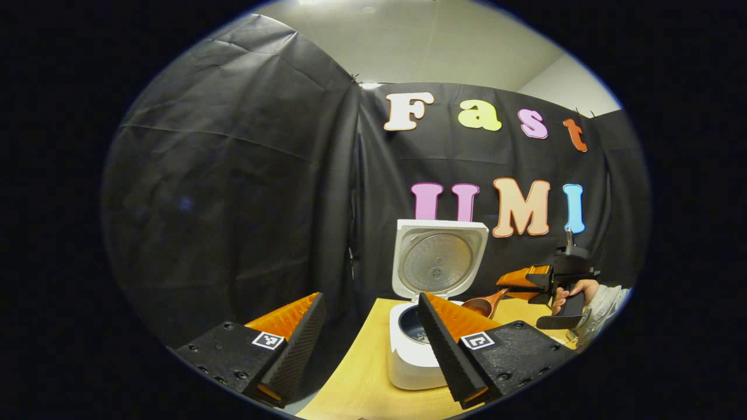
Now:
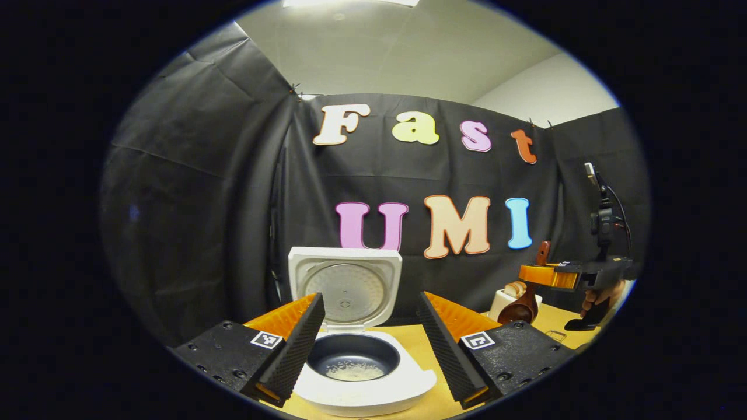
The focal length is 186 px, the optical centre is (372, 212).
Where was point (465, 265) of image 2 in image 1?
[527, 245]
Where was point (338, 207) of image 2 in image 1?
[414, 188]
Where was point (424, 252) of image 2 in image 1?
[493, 231]
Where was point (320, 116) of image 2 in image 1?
[386, 104]
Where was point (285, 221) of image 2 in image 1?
[365, 201]
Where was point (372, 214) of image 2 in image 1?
[446, 194]
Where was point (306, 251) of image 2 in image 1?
[410, 222]
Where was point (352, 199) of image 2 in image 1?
[426, 180]
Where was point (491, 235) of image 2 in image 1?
[550, 218]
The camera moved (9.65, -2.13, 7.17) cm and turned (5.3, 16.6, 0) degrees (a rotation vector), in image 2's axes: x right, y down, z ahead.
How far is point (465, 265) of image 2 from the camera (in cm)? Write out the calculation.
Same point in image 1: (527, 245)
Lens distortion: too large to triangulate
Estimated depth ≈ 72.6 cm
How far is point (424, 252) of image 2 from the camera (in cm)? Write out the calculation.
Same point in image 1: (493, 231)
Lens distortion: too large to triangulate
Estimated depth ≈ 72.8 cm
